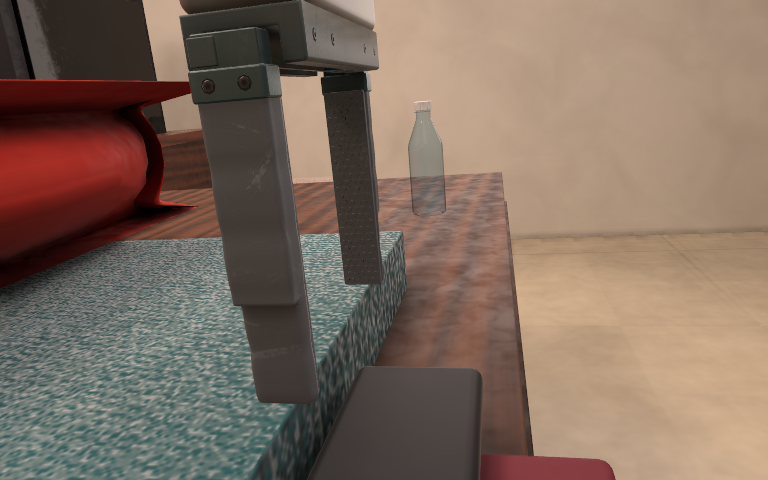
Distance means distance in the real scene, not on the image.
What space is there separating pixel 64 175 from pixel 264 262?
44.6 centimetres

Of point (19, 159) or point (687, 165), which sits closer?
point (19, 159)

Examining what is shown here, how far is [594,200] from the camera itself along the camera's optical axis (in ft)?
9.900

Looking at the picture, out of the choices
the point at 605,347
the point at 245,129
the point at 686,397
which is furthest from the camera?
the point at 605,347

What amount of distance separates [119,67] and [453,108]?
168.9 centimetres

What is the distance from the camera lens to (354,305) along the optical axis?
0.448 metres

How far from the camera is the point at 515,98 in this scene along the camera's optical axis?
2954 mm

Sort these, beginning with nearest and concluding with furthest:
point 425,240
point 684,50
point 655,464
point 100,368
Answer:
point 100,368, point 425,240, point 655,464, point 684,50

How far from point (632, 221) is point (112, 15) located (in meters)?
2.820

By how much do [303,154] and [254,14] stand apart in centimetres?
313.4

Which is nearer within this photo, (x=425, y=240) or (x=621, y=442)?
(x=425, y=240)

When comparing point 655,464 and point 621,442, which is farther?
point 621,442

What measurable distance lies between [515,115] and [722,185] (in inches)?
44.69

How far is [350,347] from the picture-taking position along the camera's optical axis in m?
0.426

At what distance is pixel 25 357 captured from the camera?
0.404 metres

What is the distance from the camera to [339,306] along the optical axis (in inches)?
17.68

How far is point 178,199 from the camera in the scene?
1567 mm

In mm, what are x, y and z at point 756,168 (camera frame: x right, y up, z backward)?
(1918, 368, -2823)

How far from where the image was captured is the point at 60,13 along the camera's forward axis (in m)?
2.223

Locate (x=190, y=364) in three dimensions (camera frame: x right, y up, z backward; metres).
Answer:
(-0.130, -0.084, -0.369)

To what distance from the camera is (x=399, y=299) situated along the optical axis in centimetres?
63.8

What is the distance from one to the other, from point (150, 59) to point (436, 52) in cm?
148.9

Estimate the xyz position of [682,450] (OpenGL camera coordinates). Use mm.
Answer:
(704, -497, -1293)
